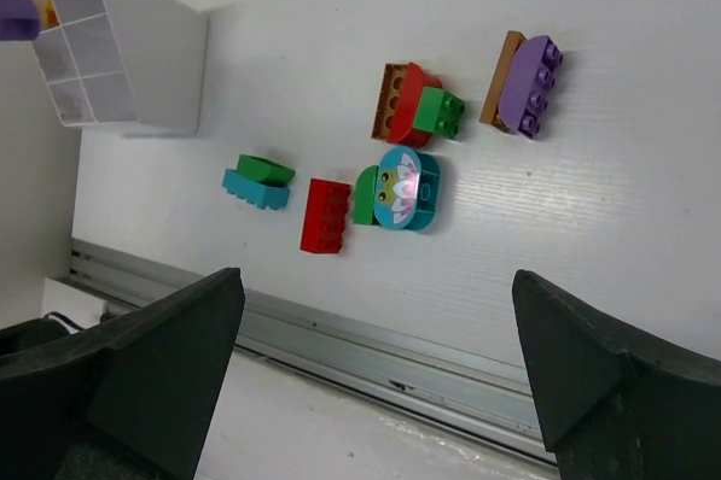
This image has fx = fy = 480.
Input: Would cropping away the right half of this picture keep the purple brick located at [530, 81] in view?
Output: no
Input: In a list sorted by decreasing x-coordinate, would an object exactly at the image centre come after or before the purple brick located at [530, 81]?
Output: after
